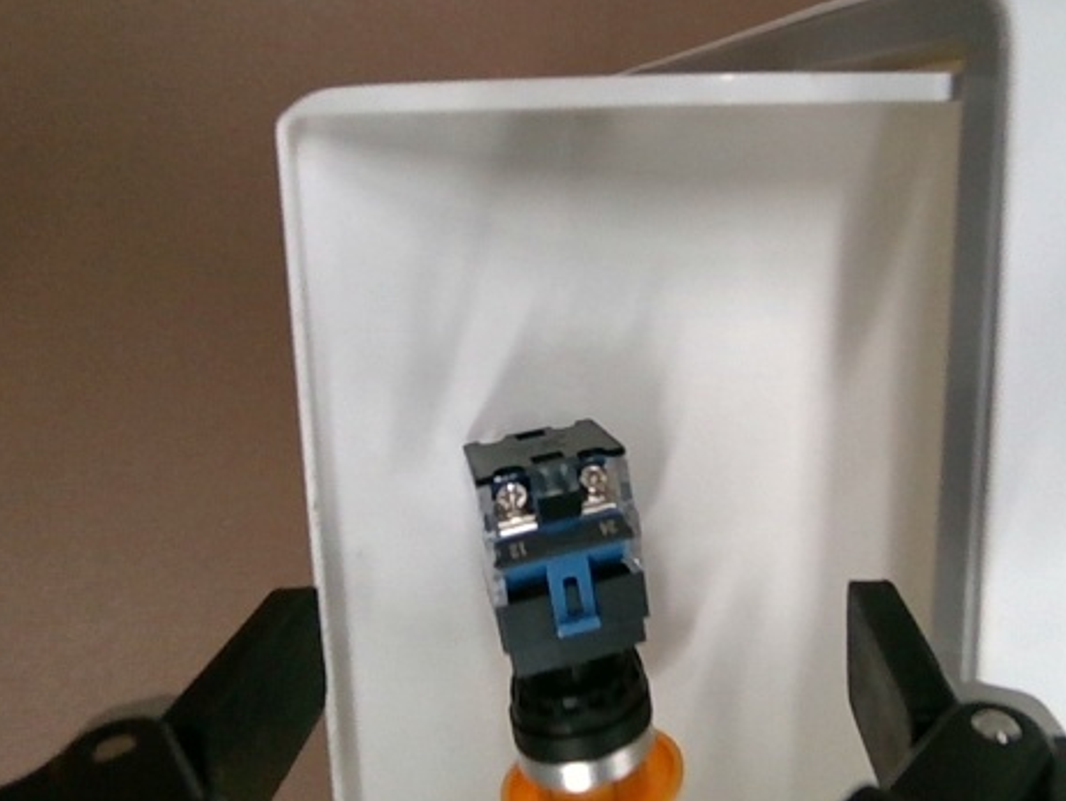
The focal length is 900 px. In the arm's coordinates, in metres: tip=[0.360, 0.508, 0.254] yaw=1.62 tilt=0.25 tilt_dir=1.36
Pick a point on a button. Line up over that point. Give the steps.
Button: pixel (573, 605)
Where the gripper would land: (579, 585)
Offset right in the image ≈ -0.001 m
Offset up in the image ≈ -0.004 m
Image right, in the arm's axes = (cos(yaw), sin(yaw)) = (cos(1.62), sin(1.62)) = (-0.049, 0.999)
Image up, in the arm's axes = (-sin(yaw), cos(yaw)) = (-0.999, -0.049)
Move = offset right * image right + offset up * image up = -0.001 * (-0.049, 0.999) + (-0.004) * (-0.999, -0.049) = (0.004, -0.001) m
Goal = tip + move = (0.360, 0.508) + (0.004, -0.001) = (0.364, 0.507) m
Length of the move = sqrt(0.004^2 + (-0.001)^2) = 0.004 m
Lined up already (within 0.02 m)? 0.004 < 0.02, so yes
